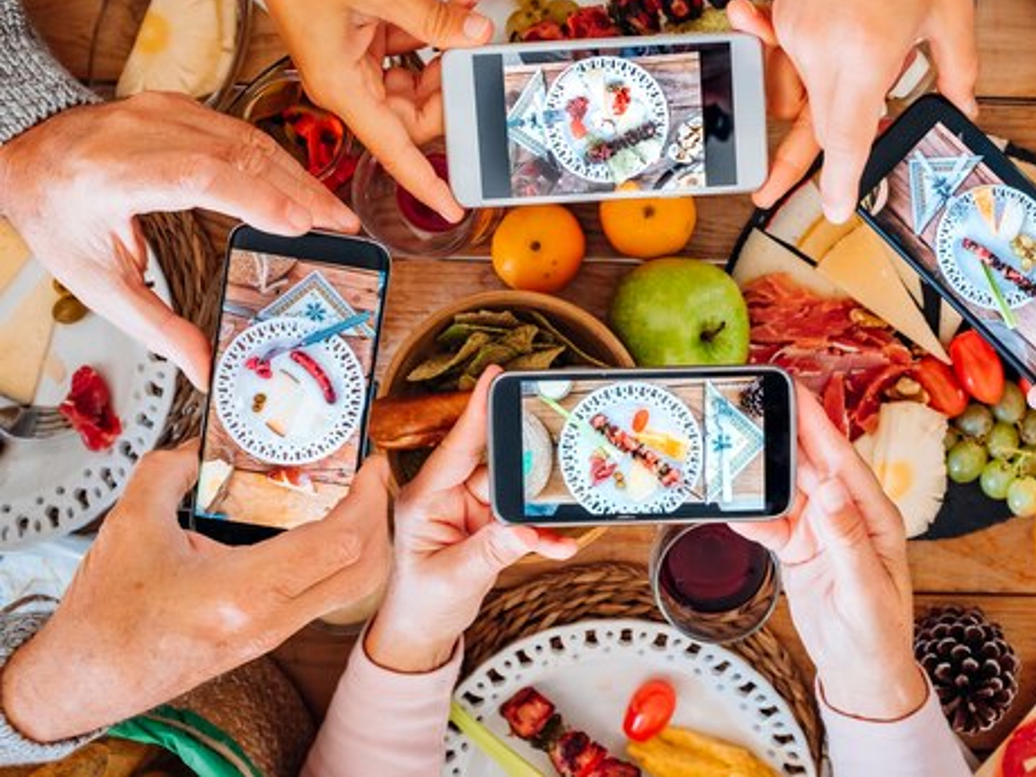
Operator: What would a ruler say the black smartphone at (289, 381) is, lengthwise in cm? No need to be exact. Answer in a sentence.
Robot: It measures roughly 15 cm.
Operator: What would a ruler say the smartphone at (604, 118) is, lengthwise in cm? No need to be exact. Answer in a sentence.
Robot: It measures roughly 15 cm.
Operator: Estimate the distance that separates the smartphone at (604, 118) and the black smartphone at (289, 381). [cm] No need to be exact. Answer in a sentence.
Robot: It's about 19 cm.
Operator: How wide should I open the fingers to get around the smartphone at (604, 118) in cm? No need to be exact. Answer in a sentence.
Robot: I'd estimate 7 cm.
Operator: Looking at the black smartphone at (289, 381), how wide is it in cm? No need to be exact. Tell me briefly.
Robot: 7 cm
